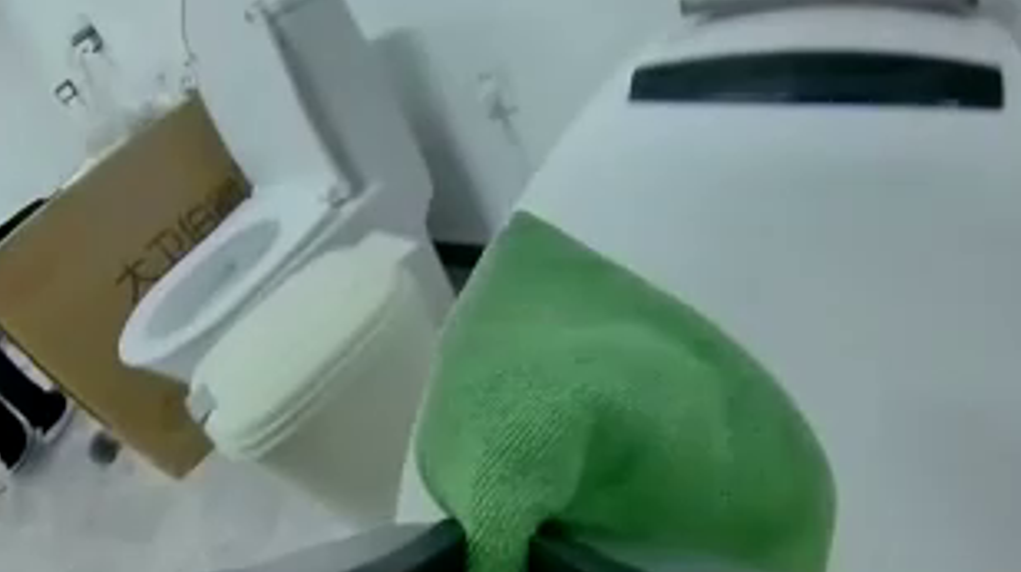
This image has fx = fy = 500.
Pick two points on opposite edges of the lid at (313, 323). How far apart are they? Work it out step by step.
Physical size ≈ 31.1 cm
Opposite edges: (208, 429), (398, 239)
Apparent size = √((398 − 208)² + (429 − 239)²) = 269 px
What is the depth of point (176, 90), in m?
1.019
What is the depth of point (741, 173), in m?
0.316
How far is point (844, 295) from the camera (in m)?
0.232
